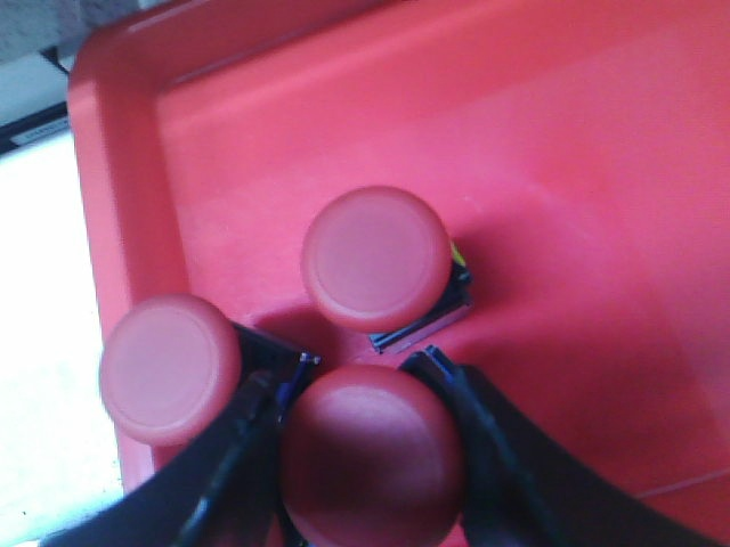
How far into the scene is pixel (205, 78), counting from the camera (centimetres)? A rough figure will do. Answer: Around 26 cm.
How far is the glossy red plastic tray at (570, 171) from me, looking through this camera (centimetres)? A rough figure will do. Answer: Maybe 21 cm.
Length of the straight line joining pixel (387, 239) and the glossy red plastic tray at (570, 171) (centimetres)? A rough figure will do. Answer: Roughly 11 cm.
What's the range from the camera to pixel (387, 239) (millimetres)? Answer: 141 mm from the camera.
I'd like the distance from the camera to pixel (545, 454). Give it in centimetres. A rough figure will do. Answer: Maybe 8 cm.
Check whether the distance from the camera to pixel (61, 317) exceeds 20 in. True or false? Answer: False.
